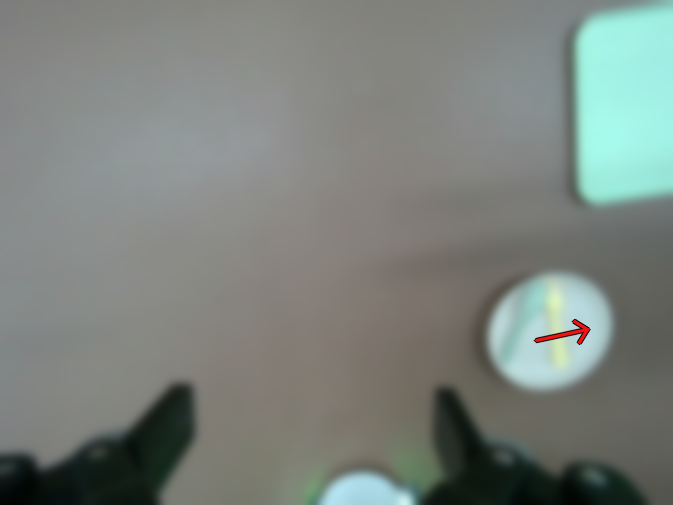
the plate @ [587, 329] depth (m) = 0.668
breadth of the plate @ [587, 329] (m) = 0.200
